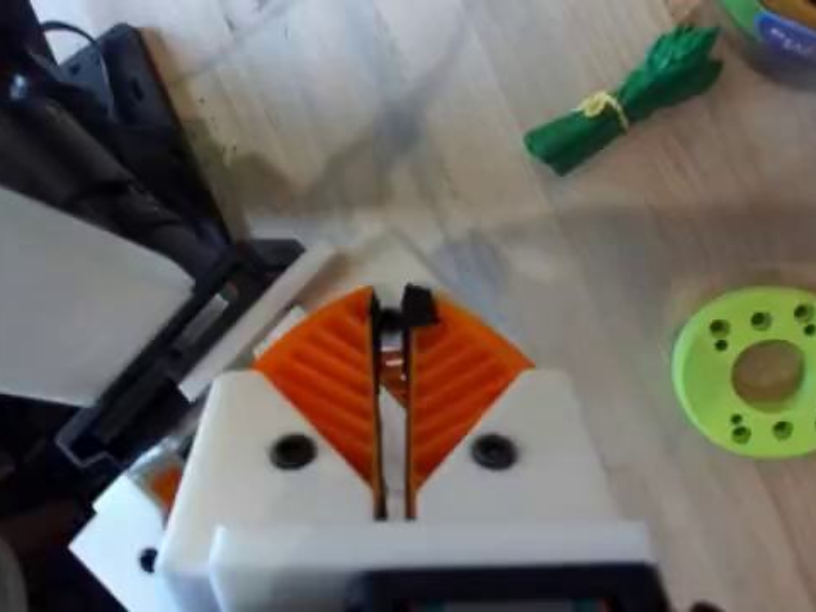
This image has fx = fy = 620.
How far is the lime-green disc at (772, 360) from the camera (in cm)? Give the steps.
Actual size: about 8.9 cm
Edges: (772, 288), (772, 456)
Apparent size = 456 - 288 = 168 px
Distance from the camera = focal length * actual size / apparent size = 620 * 8.9 / 168 = 32.8 cm
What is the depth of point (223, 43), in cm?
41.3
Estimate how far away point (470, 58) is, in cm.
37.1
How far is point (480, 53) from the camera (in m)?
0.37
